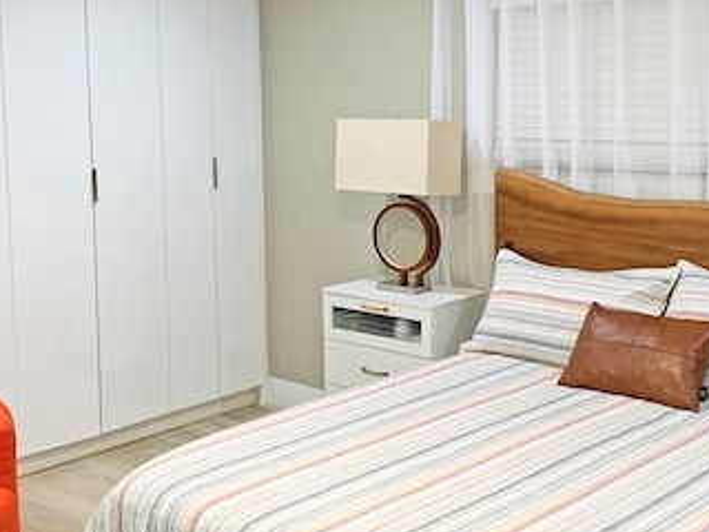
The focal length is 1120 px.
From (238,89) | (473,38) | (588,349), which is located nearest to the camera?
(588,349)

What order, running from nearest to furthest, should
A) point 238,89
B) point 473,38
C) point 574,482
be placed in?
point 574,482, point 473,38, point 238,89

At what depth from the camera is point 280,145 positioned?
5429 mm

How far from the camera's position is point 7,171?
4499 millimetres

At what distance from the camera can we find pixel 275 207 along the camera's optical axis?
18.1 feet

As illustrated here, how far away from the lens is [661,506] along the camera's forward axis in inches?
108

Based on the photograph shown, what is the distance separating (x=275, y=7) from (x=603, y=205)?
78.6 inches

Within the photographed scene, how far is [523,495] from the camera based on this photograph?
2.80 m

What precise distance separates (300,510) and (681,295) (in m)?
1.71

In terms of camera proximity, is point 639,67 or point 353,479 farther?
point 639,67

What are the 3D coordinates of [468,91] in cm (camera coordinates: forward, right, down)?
(455, 46, -71)

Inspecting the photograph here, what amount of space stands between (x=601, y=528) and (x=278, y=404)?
10.5 ft

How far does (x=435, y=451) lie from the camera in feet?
10.2

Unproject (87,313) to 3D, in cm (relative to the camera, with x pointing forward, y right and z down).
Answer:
(485, -116, 21)

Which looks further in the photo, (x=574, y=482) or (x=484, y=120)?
(x=484, y=120)

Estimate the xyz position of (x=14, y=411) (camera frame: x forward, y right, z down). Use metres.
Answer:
(4.62, -1.40, 0.60)

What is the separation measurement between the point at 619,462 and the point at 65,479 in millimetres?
2554

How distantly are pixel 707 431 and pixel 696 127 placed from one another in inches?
47.0

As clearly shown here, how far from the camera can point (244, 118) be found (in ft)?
17.7

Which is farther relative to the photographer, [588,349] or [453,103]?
[453,103]

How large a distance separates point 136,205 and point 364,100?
44.3 inches

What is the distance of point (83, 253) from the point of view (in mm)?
4806

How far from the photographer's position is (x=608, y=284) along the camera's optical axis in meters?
3.98
